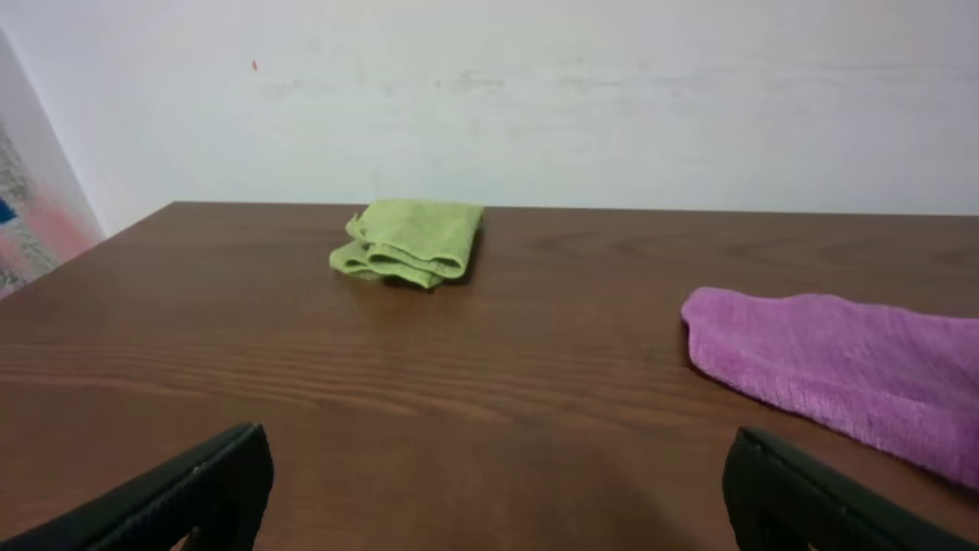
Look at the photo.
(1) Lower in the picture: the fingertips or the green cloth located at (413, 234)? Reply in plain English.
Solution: The fingertips are lower in the picture.
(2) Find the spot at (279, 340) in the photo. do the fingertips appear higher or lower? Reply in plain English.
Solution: The fingertips are lower in the photo.
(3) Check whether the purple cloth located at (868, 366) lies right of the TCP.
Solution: Yes.
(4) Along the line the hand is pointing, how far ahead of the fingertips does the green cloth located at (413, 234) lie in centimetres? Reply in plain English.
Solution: That'd be 38.1 centimeters.
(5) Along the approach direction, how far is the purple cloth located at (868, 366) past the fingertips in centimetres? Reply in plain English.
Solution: That'd be 21.6 centimeters.
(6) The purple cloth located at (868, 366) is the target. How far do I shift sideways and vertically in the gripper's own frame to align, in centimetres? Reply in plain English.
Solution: Move 26.7 centimeters right and 13.9 centimeters down.
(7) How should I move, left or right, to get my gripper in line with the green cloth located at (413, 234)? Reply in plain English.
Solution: The green cloth located at (413, 234)? left.
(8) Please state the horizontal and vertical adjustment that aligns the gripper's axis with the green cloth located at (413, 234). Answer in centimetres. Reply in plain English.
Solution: It's 7.7 centimeters left and 10.4 centimeters down in the gripper's frame.
